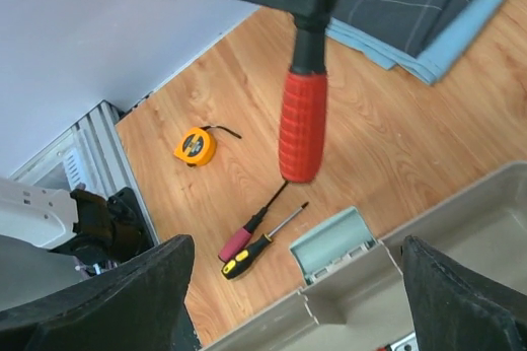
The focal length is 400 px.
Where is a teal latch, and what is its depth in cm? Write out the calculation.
Location: (342, 237)
Endpoints: (299, 264), (365, 224)
Size in pixels = √((365 - 299)² + (264 - 224)²) = 77 px
Real size ≈ 8.5 cm
Depth = focal length × real size / size in pixels = 400 × 8.5 / 77 = 44.2 cm
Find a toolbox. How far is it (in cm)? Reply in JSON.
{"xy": [511, 227], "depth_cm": 45.8}
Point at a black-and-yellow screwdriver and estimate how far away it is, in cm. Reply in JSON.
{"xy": [240, 263], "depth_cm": 54.6}
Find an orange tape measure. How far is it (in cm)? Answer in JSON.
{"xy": [196, 150], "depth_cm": 63.2}
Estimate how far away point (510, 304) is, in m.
0.08
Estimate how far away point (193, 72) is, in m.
0.71
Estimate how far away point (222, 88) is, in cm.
67.5
